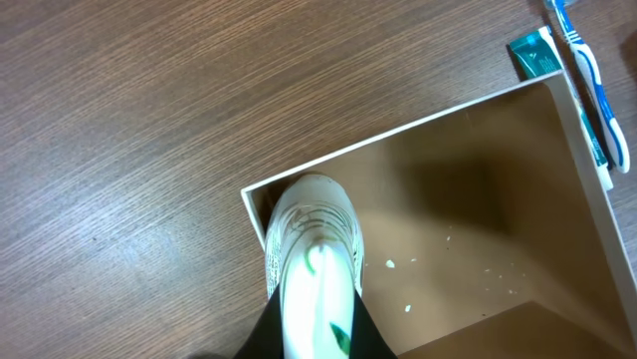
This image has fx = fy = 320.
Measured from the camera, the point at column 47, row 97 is 26.0cm away.
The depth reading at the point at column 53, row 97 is 26.0cm.
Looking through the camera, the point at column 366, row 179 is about 27.2cm away.
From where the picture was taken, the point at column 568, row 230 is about 21.3cm away.
